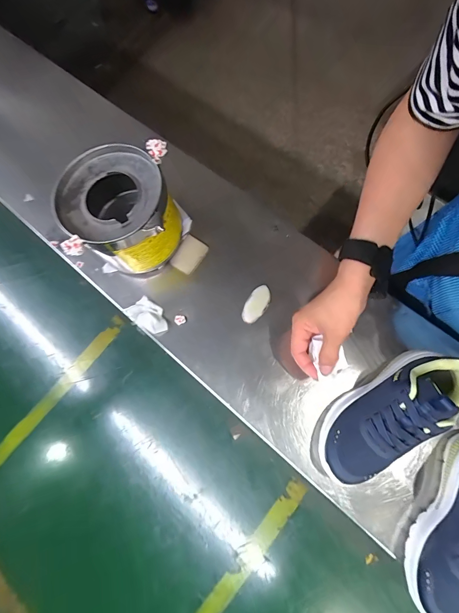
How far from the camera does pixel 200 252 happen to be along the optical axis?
0.470 meters

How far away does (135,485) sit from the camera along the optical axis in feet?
1.393

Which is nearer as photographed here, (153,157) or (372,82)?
(153,157)

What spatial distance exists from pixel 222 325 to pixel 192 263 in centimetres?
10.8

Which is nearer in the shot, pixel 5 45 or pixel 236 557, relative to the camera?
pixel 236 557

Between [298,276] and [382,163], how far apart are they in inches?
6.92

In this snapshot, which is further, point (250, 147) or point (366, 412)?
point (250, 147)

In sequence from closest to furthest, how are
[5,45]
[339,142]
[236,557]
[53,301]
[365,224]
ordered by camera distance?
[365,224]
[236,557]
[53,301]
[5,45]
[339,142]

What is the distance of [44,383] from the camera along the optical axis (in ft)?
1.562

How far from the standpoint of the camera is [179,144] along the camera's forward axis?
1315 mm

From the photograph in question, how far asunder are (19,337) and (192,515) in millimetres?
381

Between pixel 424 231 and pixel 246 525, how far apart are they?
0.477m

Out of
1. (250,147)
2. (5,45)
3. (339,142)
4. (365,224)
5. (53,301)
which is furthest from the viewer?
(250,147)

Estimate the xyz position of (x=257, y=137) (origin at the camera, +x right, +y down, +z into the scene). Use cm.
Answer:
(14.0, -83.4, 149.7)

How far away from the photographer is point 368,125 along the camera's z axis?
1318 millimetres

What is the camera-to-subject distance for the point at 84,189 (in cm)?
41.1

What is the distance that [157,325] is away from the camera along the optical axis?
437mm

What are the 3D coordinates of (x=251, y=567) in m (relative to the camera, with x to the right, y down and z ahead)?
(0.028, 0.332, 0.387)

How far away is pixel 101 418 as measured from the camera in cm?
45.3

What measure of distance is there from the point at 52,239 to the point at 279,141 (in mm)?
1299

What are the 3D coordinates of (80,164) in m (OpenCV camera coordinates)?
(-0.202, -0.192, 0.411)

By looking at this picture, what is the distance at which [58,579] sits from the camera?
404 mm

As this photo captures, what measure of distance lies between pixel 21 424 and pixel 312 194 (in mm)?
1240
